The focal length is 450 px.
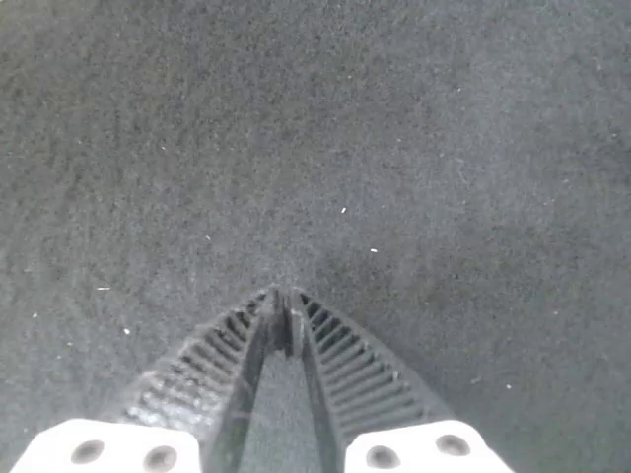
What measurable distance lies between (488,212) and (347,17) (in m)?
0.08

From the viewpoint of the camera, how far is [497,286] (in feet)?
0.49

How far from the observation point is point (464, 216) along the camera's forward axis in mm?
152

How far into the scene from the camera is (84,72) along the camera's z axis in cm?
15.8

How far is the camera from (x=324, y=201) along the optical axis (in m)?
0.15

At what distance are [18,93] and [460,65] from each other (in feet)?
0.51

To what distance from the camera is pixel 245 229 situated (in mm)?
151

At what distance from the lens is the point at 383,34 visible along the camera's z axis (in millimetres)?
157

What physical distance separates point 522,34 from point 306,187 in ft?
0.30

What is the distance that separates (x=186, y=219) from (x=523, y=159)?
116 mm

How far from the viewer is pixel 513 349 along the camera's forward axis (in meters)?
0.15

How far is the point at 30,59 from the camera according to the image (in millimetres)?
159

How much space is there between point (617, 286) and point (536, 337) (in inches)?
1.30

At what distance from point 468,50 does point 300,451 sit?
146mm

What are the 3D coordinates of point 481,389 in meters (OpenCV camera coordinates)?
(0.056, 0.052, 0.147)

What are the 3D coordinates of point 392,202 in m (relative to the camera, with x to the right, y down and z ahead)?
(0.028, -0.009, 0.152)

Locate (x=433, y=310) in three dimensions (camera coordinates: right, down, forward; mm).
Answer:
(41, 27, 150)

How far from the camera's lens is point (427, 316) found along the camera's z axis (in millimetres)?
149
